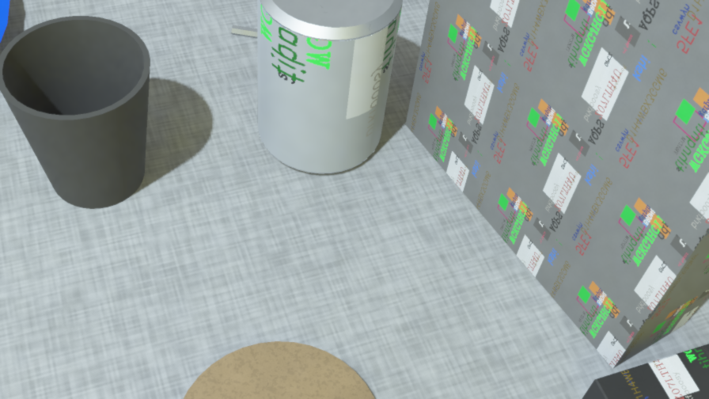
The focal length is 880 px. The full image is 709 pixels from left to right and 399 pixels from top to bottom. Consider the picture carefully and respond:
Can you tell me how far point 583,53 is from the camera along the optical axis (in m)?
0.38

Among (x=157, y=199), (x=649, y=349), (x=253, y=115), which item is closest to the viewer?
(x=649, y=349)

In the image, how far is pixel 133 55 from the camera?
1.492ft

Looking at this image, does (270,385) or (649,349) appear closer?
(270,385)

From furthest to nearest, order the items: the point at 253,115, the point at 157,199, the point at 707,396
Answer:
the point at 253,115 → the point at 157,199 → the point at 707,396

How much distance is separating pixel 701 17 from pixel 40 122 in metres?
0.29

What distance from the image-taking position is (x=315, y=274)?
1.533 feet

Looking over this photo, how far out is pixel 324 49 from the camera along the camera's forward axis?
1.410ft

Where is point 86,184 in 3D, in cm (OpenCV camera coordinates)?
(-14.0, -0.8, 45.9)

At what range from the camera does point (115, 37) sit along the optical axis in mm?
456

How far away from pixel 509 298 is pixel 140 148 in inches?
8.34

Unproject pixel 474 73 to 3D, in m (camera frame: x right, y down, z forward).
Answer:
(0.062, -0.065, 0.453)

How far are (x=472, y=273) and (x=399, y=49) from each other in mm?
178

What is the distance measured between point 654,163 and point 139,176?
0.888 ft

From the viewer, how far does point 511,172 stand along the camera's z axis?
45.8 cm

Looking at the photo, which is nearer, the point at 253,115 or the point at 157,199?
the point at 157,199

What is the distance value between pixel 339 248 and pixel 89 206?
0.453ft

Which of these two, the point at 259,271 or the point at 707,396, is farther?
the point at 259,271

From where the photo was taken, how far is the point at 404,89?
0.56 metres

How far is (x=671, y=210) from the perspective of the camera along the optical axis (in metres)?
0.37

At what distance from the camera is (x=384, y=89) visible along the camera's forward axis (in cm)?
47.9

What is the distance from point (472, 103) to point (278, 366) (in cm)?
16.9

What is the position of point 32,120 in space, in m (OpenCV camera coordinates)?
(-0.152, -0.037, 0.415)
